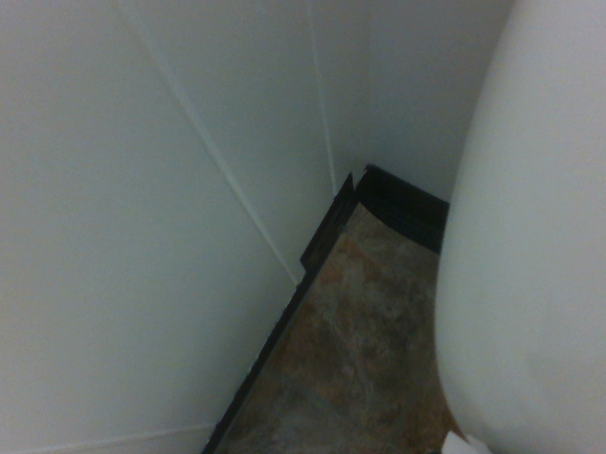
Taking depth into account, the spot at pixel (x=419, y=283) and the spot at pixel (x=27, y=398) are 58 centimeters apart.
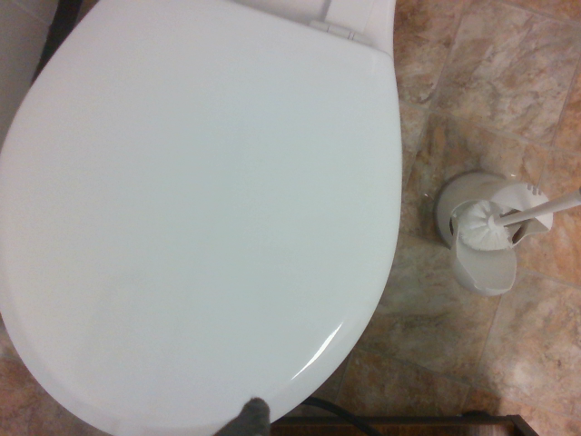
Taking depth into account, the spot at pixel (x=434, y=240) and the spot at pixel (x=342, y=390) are 37 centimeters apart.
